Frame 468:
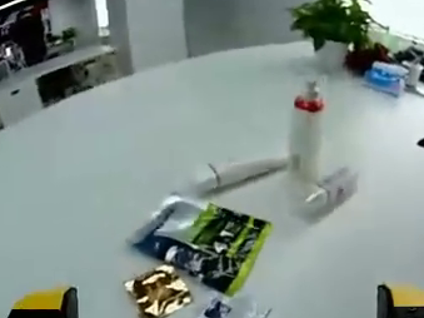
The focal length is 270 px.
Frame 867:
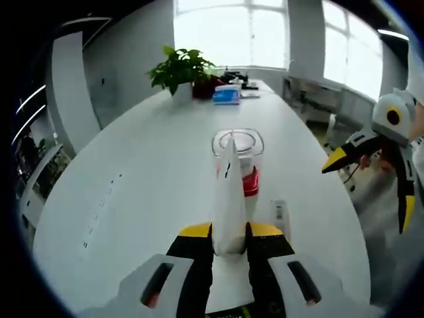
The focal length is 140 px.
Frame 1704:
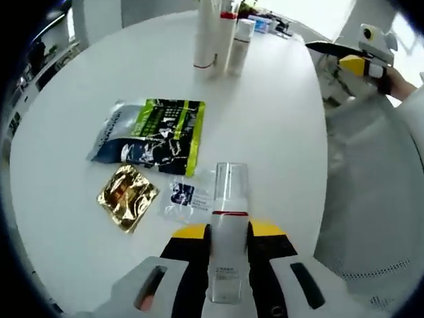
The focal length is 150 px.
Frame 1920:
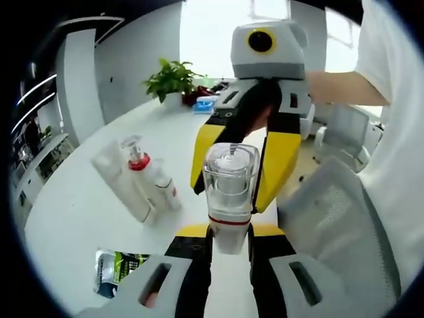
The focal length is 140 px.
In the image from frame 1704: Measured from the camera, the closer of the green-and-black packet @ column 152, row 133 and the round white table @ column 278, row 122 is the green-and-black packet.
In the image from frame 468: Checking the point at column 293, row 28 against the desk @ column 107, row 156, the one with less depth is the desk @ column 107, row 156.
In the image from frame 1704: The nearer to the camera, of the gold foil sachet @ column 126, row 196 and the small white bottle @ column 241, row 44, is the gold foil sachet.
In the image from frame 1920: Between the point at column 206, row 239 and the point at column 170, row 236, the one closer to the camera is the point at column 206, row 239.
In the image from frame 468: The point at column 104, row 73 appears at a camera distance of 334.4 cm.
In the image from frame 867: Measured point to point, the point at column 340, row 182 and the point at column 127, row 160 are 61.1 cm apart.
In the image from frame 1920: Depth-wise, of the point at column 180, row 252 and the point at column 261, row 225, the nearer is the point at column 180, row 252.
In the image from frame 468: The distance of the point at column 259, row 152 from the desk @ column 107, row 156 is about 30.3 cm.
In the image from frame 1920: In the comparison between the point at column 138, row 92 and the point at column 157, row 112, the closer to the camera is the point at column 157, row 112.
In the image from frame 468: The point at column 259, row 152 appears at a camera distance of 48.1 cm.
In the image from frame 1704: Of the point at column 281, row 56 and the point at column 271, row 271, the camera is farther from the point at column 281, row 56.
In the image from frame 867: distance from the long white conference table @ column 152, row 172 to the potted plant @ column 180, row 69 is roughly 58.5 cm
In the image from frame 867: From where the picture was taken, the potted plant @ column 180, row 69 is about 59.2 cm away.
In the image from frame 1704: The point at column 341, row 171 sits 18.5 cm from the camera.
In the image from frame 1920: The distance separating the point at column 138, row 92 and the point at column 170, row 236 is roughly 283.8 cm.
